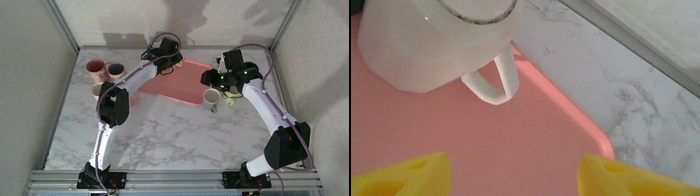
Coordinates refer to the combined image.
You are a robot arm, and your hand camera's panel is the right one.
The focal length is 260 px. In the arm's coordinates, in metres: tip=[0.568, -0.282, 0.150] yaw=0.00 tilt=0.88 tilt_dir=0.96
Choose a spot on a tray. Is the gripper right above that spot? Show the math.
Tray: pixel (399, 127)
Where the gripper would land: (420, 146)
Error right in the picture: about -0.016 m
Error up in the picture: about 0.015 m
Picture right, in the arm's axes = (cos(yaw), sin(yaw)) = (cos(0.00), sin(0.00)) = (1.000, 0.000)
Picture up, in the arm's axes = (-sin(yaw), cos(yaw)) = (0.000, 1.000)
Move = error right * picture right + error up * picture up = -0.016 * (1.000, 0.000) + 0.015 * (0.000, 1.000) = (-0.016, 0.015) m
Target = tip + move = (0.568, -0.282) + (-0.016, 0.015) = (0.552, -0.267) m
Distance to move = sqrt((-0.016)^2 + 0.015^2) = 0.022 m
Lined up (within 0.02 m)? 0.022 >= 0.02, so no
